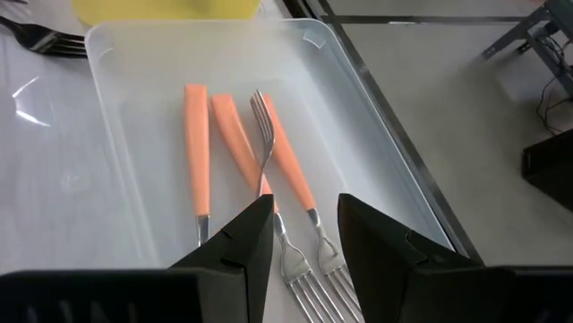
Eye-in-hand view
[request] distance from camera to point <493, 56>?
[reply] 2.46 m
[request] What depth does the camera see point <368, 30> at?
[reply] 1.97 m
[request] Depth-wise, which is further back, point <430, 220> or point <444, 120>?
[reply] point <444, 120>
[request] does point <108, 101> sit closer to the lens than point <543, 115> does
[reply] yes
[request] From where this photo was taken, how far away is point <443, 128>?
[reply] 1.81 m
